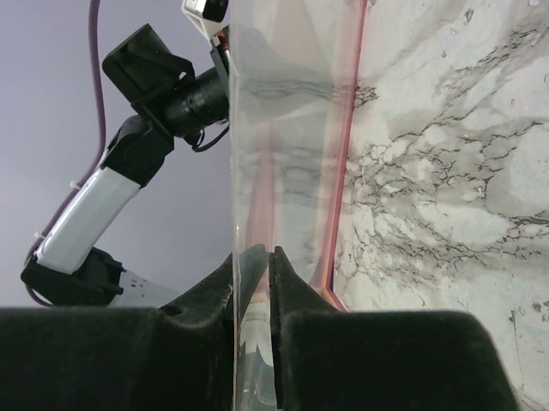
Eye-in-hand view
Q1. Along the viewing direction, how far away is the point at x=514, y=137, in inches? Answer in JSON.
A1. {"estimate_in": 7.0}

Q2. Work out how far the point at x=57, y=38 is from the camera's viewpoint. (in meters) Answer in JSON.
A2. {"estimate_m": 0.727}

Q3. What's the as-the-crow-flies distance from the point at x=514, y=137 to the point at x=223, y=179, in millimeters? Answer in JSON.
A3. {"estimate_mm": 759}

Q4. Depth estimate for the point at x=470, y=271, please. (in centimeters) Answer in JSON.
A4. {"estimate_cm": 21.2}

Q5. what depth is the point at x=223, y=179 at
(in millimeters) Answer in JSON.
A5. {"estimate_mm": 887}

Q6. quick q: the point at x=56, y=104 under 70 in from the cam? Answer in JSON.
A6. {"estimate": true}

